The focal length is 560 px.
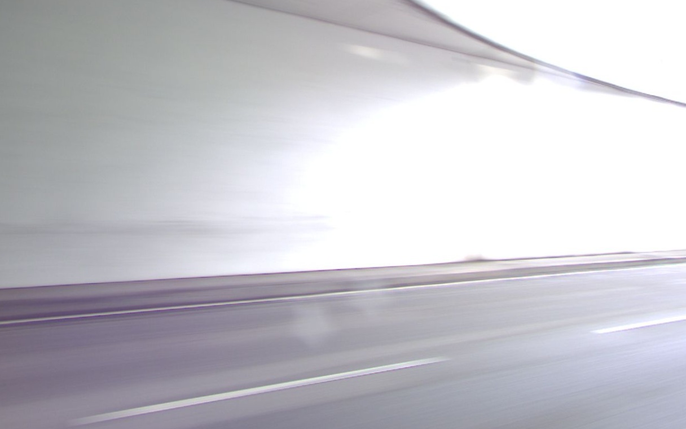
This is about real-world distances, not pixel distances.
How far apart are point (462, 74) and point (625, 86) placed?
767cm

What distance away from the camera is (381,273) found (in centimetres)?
1024

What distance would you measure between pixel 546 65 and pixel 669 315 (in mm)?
9688

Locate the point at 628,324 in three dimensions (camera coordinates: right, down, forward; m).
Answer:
(3.35, 1.25, 7.18)

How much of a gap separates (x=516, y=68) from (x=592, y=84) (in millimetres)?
3519

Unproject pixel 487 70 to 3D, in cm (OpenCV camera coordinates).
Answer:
(349, -343, 1426)

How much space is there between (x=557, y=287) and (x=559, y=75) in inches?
338

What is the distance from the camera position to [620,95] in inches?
723

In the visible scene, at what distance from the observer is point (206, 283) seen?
8186 mm

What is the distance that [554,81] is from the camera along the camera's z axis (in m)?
16.1

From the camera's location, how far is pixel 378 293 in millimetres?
8337

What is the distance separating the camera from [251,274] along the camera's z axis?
8.71 meters

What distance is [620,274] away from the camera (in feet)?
39.3

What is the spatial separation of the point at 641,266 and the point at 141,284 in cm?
1090

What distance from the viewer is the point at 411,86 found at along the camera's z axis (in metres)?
12.7

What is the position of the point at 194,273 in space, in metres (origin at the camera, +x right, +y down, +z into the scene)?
(-2.25, 0.86, 8.21)

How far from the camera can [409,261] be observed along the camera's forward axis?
1088 centimetres
